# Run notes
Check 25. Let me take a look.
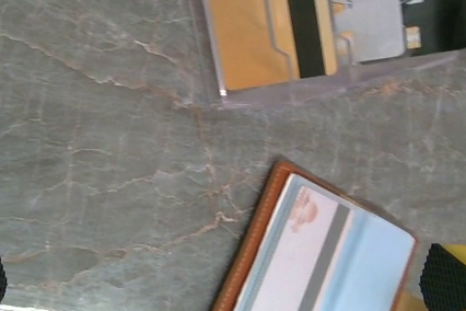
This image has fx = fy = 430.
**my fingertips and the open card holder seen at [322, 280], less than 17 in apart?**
Yep

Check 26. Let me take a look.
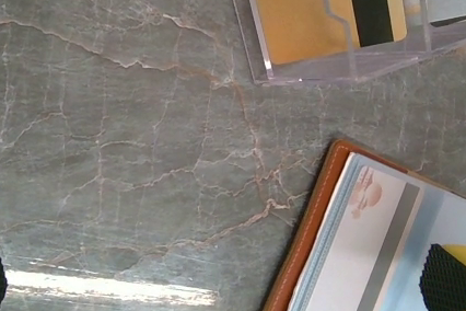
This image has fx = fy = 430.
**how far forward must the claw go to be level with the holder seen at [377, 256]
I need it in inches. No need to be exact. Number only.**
4

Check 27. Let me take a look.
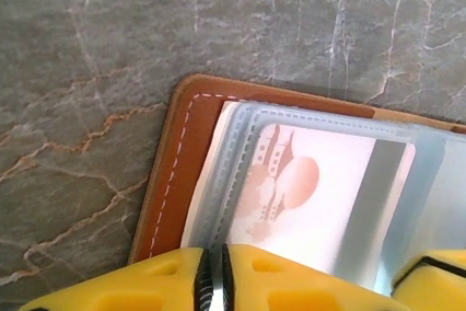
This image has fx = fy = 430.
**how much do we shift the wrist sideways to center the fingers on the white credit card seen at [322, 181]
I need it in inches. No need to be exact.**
right 1

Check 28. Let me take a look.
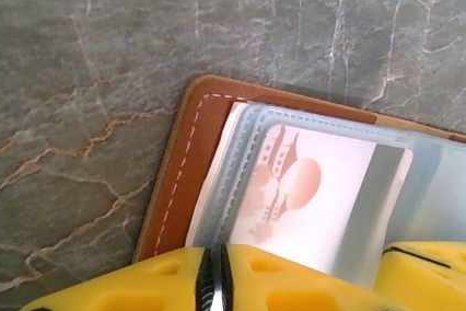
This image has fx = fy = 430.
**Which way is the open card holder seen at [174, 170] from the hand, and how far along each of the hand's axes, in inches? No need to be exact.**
left 0; up 1; back 0

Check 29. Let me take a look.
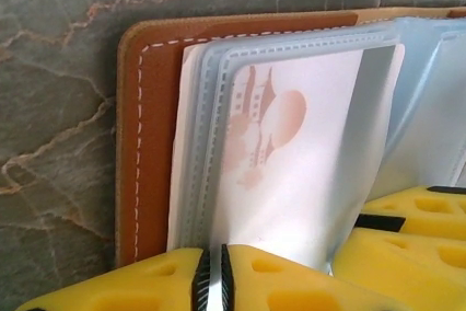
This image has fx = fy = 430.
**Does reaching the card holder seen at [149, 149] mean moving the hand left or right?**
left

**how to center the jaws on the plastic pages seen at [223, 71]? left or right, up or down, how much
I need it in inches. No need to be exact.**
right 0; up 2

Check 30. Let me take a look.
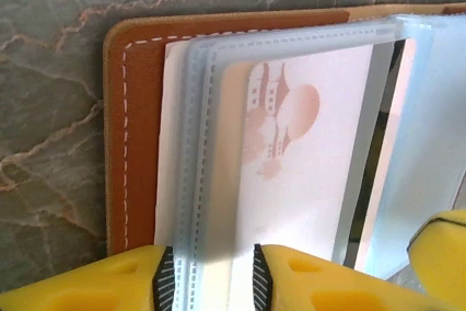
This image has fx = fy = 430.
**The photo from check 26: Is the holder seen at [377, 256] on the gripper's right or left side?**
right

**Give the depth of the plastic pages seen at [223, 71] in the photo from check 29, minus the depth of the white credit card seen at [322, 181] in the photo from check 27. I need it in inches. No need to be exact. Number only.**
-1

